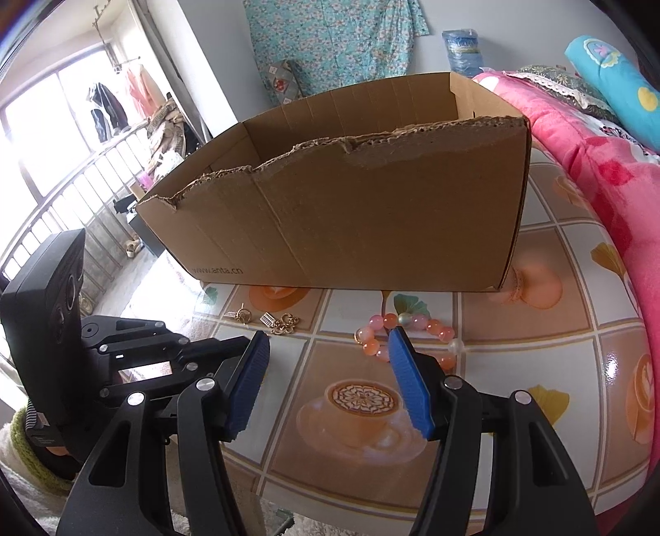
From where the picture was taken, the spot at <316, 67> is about 58.5 inches away.
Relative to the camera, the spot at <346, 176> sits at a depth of 4.4 inches.
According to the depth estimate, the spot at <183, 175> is 9.3 inches from the camera.
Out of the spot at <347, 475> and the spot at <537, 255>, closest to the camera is the spot at <347, 475>.
